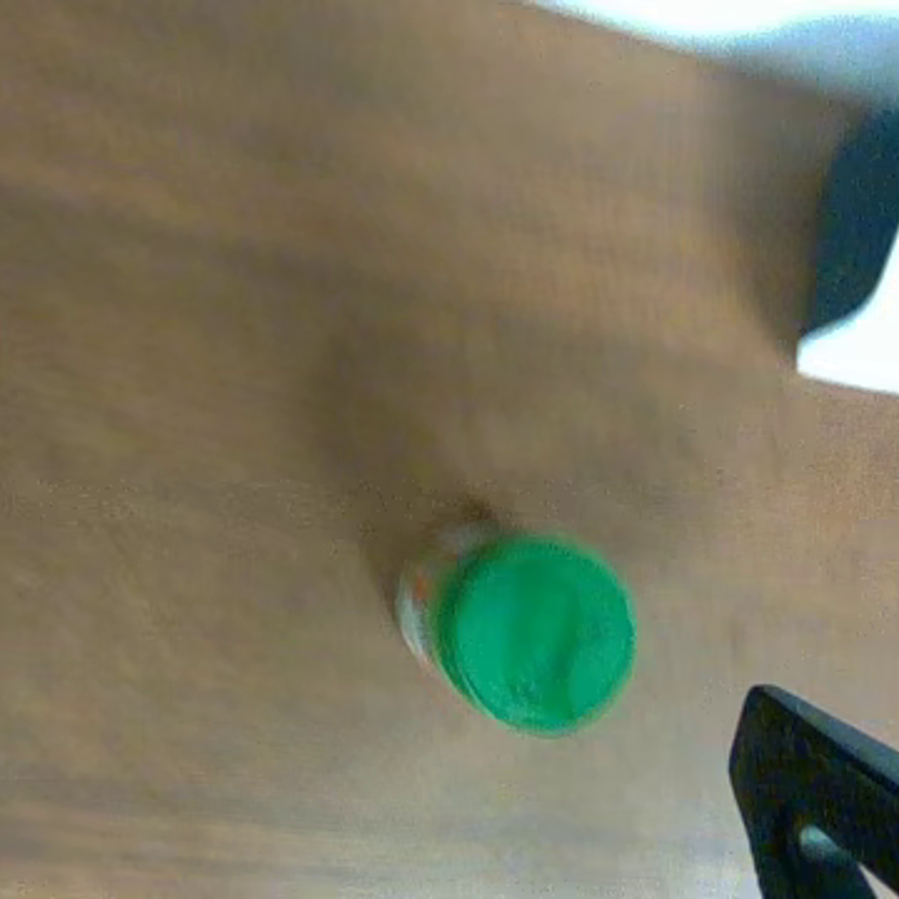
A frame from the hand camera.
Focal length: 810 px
(1) Are the gripper fingertips closer than 110mm to the green-lidded jar @ (518,625)?
Options: No | Yes
Solution: No
